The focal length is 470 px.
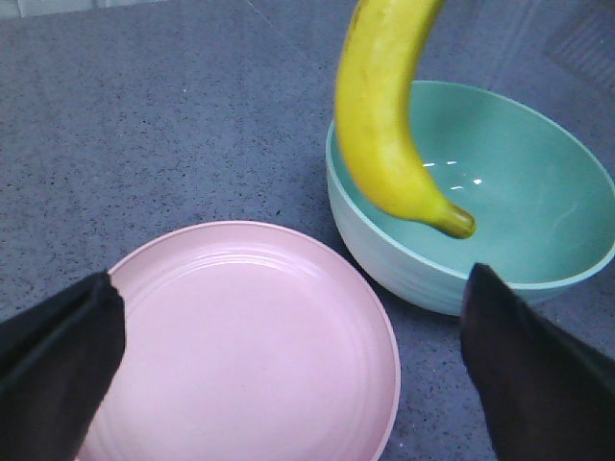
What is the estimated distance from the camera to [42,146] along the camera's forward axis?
410 millimetres

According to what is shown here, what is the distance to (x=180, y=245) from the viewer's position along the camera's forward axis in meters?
0.332

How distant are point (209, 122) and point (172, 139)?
4.4 centimetres

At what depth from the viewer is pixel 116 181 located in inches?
15.49

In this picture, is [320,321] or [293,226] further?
[293,226]

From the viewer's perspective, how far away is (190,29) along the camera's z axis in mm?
581

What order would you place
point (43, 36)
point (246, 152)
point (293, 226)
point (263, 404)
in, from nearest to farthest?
1. point (263, 404)
2. point (293, 226)
3. point (246, 152)
4. point (43, 36)

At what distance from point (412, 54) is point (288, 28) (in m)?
0.425

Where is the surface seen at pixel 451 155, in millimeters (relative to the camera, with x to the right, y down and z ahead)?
(123, -47, 406)

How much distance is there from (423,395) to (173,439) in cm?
15.3

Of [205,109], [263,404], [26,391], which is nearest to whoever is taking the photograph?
[26,391]

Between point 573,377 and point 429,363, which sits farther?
point 429,363

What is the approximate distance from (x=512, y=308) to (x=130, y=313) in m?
0.269

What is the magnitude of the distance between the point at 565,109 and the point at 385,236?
427mm

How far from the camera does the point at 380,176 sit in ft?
0.796

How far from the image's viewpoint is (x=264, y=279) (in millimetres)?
339

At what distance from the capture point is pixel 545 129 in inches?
14.29

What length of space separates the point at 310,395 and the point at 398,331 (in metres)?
0.079

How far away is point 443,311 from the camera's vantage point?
0.294m

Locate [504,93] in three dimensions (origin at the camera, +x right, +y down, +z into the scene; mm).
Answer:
(238, -140, 574)

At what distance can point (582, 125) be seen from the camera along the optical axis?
547 millimetres

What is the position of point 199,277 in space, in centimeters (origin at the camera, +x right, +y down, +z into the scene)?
(-7.7, 4.8, 33.2)
